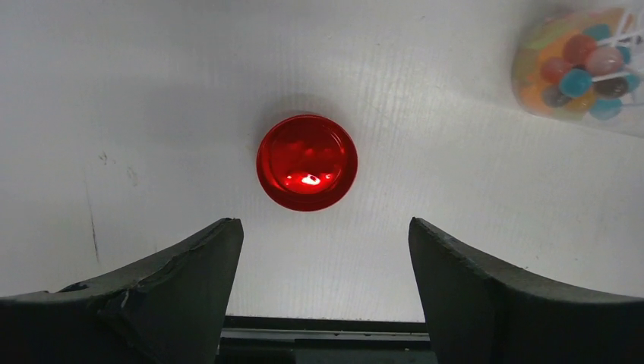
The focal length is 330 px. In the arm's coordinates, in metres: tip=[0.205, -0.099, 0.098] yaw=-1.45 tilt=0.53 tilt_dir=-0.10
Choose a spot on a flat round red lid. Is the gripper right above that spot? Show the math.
Flat round red lid: pixel (307, 161)
Going straight down, the gripper lands at: (310, 170)
Gap right in the picture ≈ -0.002 m
Gap up in the picture ≈ 0.006 m
Picture right, in the arm's axes = (cos(yaw), sin(yaw)) = (cos(-1.45), sin(-1.45)) = (0.121, -0.993)
Picture up, in the arm's axes = (-sin(yaw), cos(yaw)) = (0.993, 0.121)
Move = gap right × picture right + gap up × picture up = -0.002 × (0.121, -0.993) + 0.006 × (0.993, 0.121) = (0.006, 0.003) m
Target = tip + move = (0.205, -0.099) + (0.006, 0.003) = (0.211, -0.096) m
Length of the move = √(0.006² + 0.003²) = 0.007 m
Lined up (within 0.02 m)? 0.007 < 0.02, so yes
